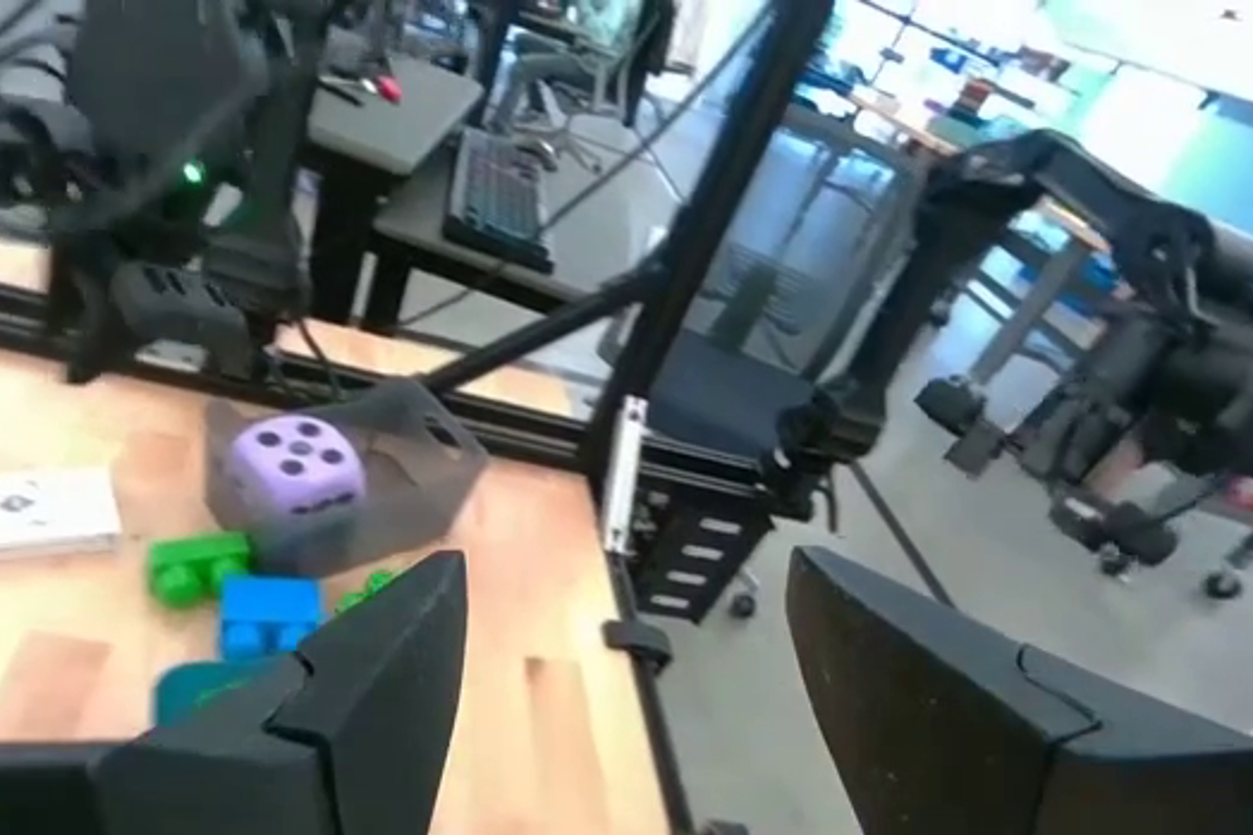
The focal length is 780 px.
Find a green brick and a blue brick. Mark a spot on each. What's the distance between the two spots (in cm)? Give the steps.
Green brick: pixel (197, 568), depth ≈ 52.5 cm
Blue brick: pixel (269, 613), depth ≈ 50.4 cm
Gap in the image plane ≈ 6.2 cm
Depth gap = 52.5 - 50.4 = 2.1 cm
Distance = √(gap in the image plane² + depth gap²) = √(6.2² + 2.1²) = 6.5 cm
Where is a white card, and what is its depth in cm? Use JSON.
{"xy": [34, 510], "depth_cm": 52.5}
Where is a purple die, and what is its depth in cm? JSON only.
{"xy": [292, 462], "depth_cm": 55.4}
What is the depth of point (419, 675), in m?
0.081
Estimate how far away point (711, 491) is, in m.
0.850
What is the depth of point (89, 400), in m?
0.647
